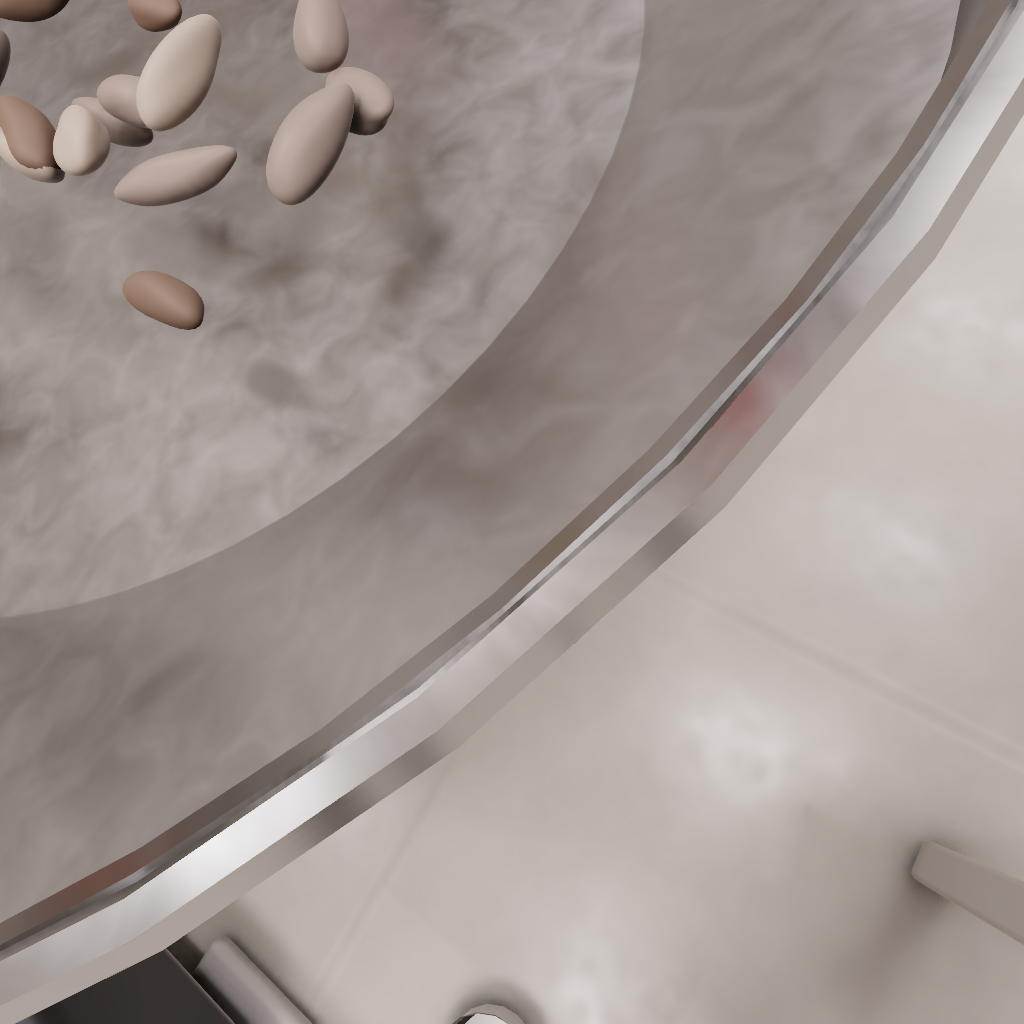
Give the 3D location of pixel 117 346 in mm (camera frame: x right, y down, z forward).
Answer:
(-403, -169, 627)

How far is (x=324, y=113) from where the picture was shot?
469 millimetres

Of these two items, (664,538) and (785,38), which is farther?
(785,38)

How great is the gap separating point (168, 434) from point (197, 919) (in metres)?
0.48

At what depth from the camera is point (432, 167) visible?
23.81 inches

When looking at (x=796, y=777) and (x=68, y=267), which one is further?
(x=796, y=777)

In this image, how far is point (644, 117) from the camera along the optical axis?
1.745 ft

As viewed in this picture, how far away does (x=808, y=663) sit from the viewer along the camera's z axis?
0.86 meters

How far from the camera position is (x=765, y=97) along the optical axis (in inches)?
17.88

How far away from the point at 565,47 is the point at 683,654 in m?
0.76

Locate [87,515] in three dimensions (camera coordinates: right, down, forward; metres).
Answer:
(-0.384, 0.003, 0.555)

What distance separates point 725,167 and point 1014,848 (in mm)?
853

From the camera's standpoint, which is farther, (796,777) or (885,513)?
(885,513)

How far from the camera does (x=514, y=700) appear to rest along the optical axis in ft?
3.08

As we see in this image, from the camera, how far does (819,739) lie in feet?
2.72

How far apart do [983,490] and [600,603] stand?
3.115 ft

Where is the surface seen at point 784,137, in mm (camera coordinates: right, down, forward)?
(189, -260, 425)

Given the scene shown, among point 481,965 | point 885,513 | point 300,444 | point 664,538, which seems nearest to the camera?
point 664,538

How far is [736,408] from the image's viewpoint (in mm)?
196

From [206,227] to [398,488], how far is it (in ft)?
1.40

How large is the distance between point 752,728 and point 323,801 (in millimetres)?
801

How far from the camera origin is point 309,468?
1.666 ft

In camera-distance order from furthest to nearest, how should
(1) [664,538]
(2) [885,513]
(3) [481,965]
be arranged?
(2) [885,513] > (3) [481,965] > (1) [664,538]
